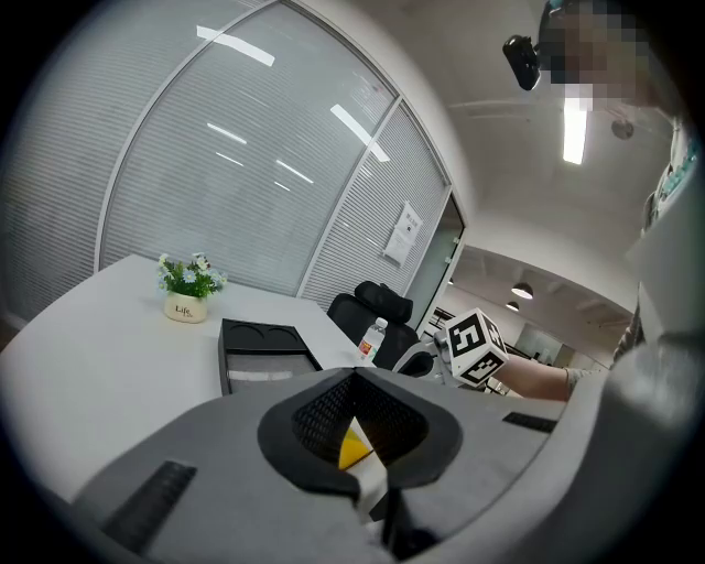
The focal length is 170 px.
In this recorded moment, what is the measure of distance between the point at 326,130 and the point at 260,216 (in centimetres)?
60.7

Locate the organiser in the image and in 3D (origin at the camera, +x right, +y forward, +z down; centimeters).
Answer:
[264,343], at (-20.5, 34.8, 13.9)

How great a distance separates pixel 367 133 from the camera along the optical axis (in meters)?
0.861

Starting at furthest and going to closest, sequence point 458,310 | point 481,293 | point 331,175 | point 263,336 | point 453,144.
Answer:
point 458,310
point 481,293
point 453,144
point 331,175
point 263,336

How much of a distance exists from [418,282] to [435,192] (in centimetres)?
137.9

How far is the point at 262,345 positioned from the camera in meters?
0.337

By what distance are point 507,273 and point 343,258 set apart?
16.417ft

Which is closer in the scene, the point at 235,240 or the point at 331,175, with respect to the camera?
the point at 235,240

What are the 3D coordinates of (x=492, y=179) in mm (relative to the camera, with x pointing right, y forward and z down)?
(2522, 2179, -1894)

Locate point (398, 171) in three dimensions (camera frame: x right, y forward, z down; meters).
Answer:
(0.347, 1.119, -0.869)

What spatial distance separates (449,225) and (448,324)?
272.1 cm

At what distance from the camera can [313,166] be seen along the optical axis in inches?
30.72

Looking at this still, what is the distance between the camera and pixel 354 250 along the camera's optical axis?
1.150 meters

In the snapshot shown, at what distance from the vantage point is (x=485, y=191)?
2.232 meters

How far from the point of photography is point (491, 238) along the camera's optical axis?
6.690 feet

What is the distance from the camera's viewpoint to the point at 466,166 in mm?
1670

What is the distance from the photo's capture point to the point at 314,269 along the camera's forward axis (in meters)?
1.013

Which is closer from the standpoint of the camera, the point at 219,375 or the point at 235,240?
the point at 219,375
